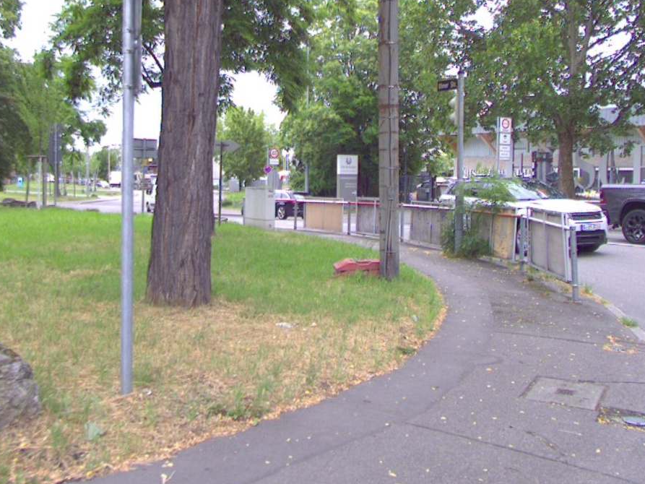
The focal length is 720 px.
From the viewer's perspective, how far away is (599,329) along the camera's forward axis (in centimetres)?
832

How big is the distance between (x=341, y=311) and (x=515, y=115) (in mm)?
29238

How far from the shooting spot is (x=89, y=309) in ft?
23.5

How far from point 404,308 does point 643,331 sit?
8.61 feet

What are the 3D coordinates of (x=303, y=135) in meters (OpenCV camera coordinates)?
(-1.14, -5.97, 41.59)

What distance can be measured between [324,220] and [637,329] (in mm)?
12788

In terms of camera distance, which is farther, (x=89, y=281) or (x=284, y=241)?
(x=284, y=241)

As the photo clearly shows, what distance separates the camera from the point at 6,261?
33.9 feet

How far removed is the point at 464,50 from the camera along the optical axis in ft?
117

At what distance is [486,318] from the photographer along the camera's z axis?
8.31 metres

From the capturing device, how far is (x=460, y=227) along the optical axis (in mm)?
14342

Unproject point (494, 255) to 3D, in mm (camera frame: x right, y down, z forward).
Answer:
(3123, 222, 13742)

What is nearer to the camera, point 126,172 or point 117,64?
point 126,172

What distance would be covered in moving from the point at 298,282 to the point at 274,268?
121 centimetres

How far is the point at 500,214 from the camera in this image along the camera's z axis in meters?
13.6

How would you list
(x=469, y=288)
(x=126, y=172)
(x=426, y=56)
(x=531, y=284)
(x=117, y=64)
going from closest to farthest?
(x=126, y=172)
(x=469, y=288)
(x=531, y=284)
(x=117, y=64)
(x=426, y=56)

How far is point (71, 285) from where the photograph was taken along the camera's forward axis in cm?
834

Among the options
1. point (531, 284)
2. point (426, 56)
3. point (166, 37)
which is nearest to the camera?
point (166, 37)

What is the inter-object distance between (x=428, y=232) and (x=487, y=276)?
16.5ft

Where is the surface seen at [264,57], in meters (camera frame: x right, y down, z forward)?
(-1.31, -4.04, 16.09)

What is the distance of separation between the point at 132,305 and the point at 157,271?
1.44ft

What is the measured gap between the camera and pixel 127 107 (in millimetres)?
4445

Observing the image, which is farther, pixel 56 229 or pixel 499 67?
pixel 499 67
